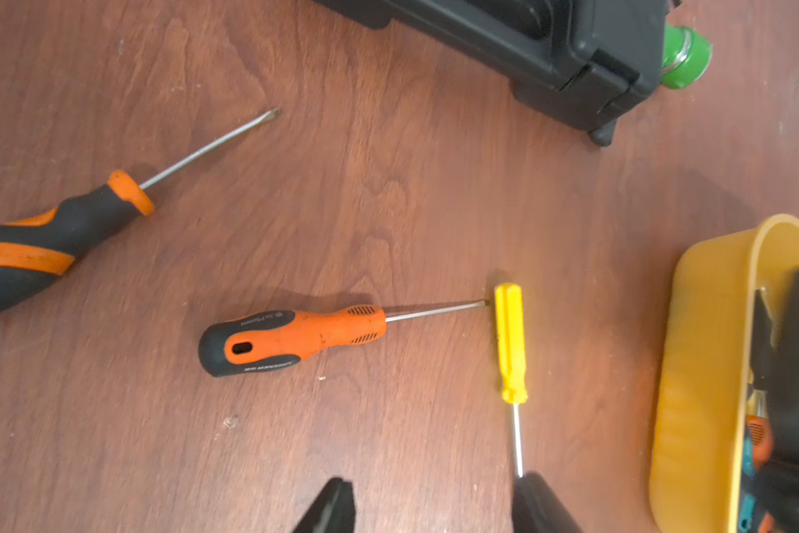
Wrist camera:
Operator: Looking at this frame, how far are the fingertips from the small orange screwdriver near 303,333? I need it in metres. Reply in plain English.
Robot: The small orange screwdriver near 303,333 sits 0.106 m from the gripper's fingertips.
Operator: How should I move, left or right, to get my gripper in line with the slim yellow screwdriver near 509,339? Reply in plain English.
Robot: To center on the slim yellow screwdriver near 509,339, the arm must translate right.
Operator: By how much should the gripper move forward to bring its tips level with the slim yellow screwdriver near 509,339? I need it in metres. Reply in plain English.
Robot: Looking down the gripper's axis, the fingertips are behind the slim yellow screwdriver near 509,339 by 0.131 m.
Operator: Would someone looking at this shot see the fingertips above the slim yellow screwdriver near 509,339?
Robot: No.
